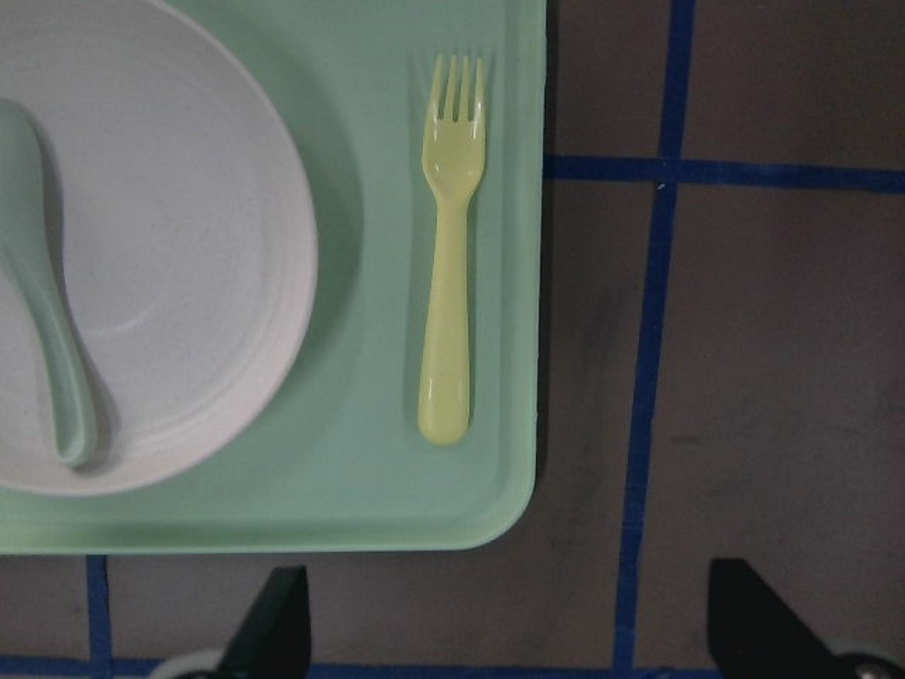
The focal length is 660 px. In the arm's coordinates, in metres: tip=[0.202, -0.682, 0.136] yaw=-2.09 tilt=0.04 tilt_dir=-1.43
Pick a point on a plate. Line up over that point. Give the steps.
Plate: pixel (180, 212)
Going straight down, the gripper lands at: (475, 449)
Gap right in the image ≈ -0.120 m
Gap up in the image ≈ 0.104 m
Image right, in the arm's axes = (cos(yaw), sin(yaw)) = (cos(-2.09), sin(-2.09)) = (-0.496, -0.868)
Image up, in the arm's axes = (-sin(yaw), cos(yaw)) = (0.868, -0.496)
Move = gap right · image right + gap up · image up = -0.120 · (-0.496, -0.868) + 0.104 · (0.868, -0.496) = (0.150, 0.053) m
Target = tip + move = (0.202, -0.682) + (0.150, 0.053) = (0.352, -0.629) m
Distance to move = √(0.150² + 0.053²) = 0.159 m
Lined up before the move (within 0.02 m)? 0.159 ≥ 0.02, so no
